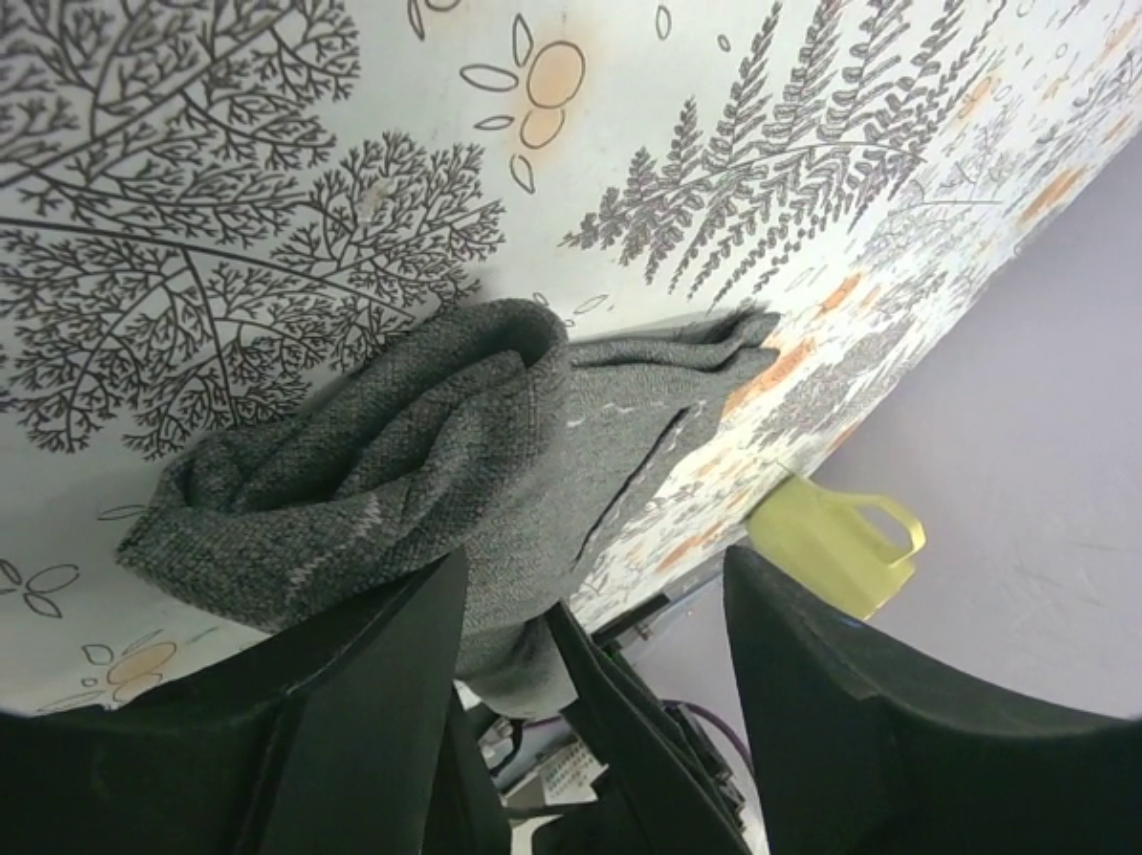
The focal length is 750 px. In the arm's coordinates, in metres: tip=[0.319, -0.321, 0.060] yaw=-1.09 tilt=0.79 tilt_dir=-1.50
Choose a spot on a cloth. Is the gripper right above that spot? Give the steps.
Cloth: pixel (494, 438)
Spot straight below the gripper: (538, 502)
Gap right in the image: about -0.003 m
Gap up in the image: about 0.029 m
Image right, in the arm's axes = (cos(yaw), sin(yaw)) = (cos(-1.09), sin(-1.09)) = (0.462, -0.887)
Image up, in the arm's axes = (-sin(yaw), cos(yaw)) = (0.887, 0.462)
Move = gap right * image right + gap up * image up = -0.003 * (0.462, -0.887) + 0.029 * (0.887, 0.462) = (0.024, 0.016) m
New position = tip + move = (0.319, -0.321) + (0.024, 0.016) = (0.343, -0.305) m
Distance to move = sqrt(0.024^2 + 0.016^2) = 0.029 m
Lined up (within 0.02 m)? 0.029 >= 0.02, so no
